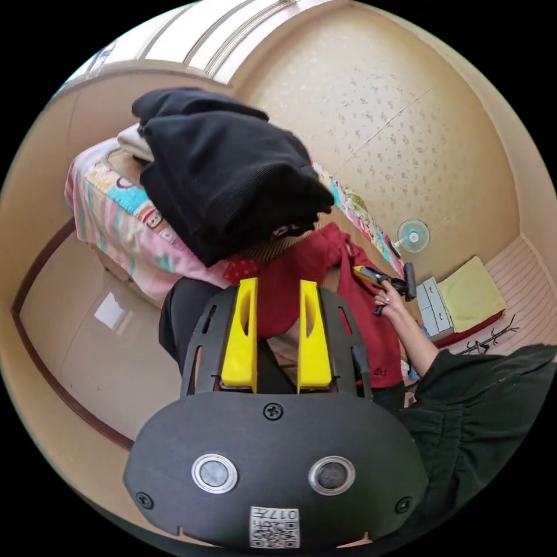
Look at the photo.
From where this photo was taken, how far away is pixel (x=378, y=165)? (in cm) I'd say 146.0 cm.
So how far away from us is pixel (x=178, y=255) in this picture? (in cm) 31.5 cm or so.
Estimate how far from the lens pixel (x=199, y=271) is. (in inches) It's 13.1 in away.
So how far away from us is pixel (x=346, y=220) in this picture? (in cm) Its depth is about 116.0 cm.
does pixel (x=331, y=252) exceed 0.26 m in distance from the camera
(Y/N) Y.
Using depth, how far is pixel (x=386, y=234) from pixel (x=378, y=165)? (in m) Just about 1.008 m.
